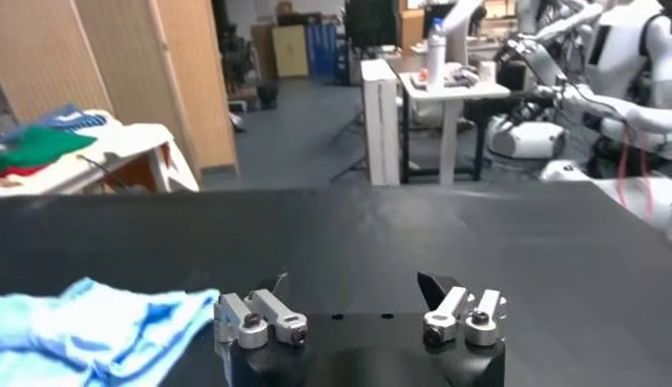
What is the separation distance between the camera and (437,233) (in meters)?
0.492

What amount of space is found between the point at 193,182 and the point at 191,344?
1.137m

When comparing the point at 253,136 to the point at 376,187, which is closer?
the point at 376,187

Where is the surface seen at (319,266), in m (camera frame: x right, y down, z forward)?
(-0.024, 0.087, 0.453)

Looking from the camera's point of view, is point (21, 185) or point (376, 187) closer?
point (376, 187)

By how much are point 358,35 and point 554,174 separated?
134.5cm

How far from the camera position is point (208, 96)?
99.40 inches

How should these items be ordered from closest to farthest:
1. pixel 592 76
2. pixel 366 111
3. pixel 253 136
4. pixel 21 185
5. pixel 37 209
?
1. pixel 37 209
2. pixel 21 185
3. pixel 366 111
4. pixel 592 76
5. pixel 253 136

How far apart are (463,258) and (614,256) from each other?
0.597ft

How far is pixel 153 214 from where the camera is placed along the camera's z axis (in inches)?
24.51

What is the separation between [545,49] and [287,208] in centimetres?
256.4

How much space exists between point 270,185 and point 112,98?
1.169m

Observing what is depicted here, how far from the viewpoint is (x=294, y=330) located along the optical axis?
0.146 metres

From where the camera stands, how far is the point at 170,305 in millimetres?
381

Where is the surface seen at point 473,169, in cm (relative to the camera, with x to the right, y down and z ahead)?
(94.3, -20.8, 241.5)

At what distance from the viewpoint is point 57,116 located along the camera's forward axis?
1.153 meters

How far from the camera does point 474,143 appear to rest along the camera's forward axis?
299.0 cm

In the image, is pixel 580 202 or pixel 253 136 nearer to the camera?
pixel 580 202

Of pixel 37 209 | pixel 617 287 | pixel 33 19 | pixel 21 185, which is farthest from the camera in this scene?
pixel 33 19

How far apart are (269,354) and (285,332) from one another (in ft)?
0.035

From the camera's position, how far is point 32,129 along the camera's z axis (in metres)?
1.039

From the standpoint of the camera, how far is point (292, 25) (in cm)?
691.2

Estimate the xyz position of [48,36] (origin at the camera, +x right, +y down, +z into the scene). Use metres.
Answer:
(-1.655, -0.931, 1.957)
